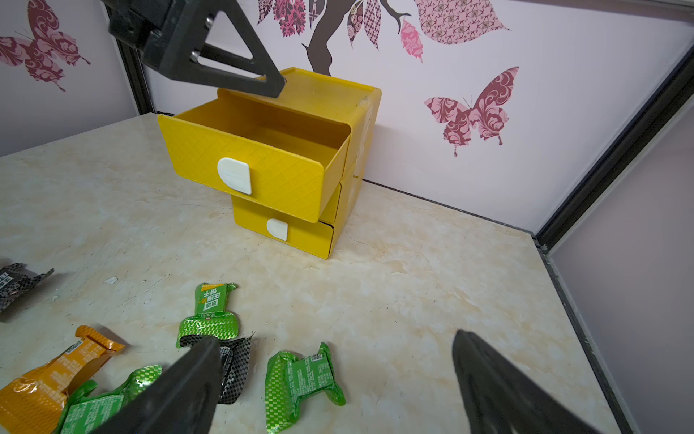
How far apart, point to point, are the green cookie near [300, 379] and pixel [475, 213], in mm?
572
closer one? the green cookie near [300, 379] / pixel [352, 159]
green cookie near [300, 379]
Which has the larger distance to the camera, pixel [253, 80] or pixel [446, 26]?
pixel [446, 26]
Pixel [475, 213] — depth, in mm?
640
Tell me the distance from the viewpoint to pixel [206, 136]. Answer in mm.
242
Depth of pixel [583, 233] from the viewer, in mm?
523
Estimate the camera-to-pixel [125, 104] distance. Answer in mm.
739
